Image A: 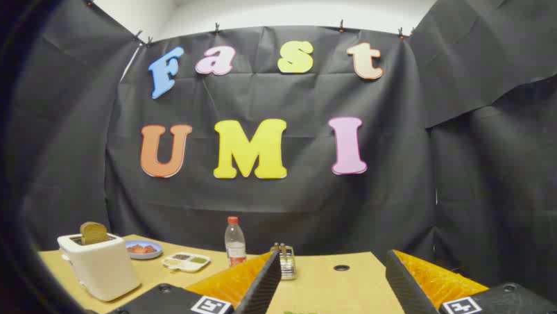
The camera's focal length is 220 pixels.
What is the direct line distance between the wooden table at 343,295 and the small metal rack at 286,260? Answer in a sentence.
The segment joining the wooden table at 343,295 and the small metal rack at 286,260 has a length of 22.1cm.
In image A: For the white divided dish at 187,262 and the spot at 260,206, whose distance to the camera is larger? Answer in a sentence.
Seen from the camera, of the white divided dish at 187,262 and the spot at 260,206 the further one is the spot at 260,206.
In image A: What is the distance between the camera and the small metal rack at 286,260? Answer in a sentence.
From the lens, the small metal rack at 286,260 is about 62.7cm away.
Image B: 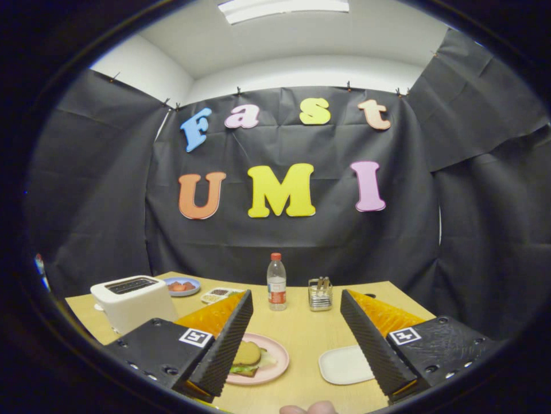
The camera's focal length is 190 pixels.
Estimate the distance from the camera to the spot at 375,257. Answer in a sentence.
The picture puts the spot at 375,257 at a depth of 87.3cm.
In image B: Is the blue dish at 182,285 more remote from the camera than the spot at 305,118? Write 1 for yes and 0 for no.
0
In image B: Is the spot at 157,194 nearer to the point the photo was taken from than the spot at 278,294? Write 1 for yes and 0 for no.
0
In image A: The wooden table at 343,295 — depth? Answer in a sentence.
Relative to the camera, the wooden table at 343,295 sits at a depth of 45.9cm.
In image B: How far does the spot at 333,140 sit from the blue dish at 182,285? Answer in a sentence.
From the blue dish at 182,285 to the spot at 333,140 it is 116.9cm.
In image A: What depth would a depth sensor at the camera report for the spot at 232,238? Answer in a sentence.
The camera is separated from the spot at 232,238 by 63.9cm.
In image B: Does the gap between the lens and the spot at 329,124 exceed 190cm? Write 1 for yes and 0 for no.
0
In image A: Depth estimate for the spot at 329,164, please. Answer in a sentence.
The spot at 329,164 appears at a camera distance of 102.4cm.
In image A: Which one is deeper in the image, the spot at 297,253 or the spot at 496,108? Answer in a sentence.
From the camera's viewpoint, the farther of the spot at 496,108 and the spot at 297,253 is the spot at 297,253.
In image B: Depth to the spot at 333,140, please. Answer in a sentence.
Judging by eye, the spot at 333,140 is 97.9cm from the camera.
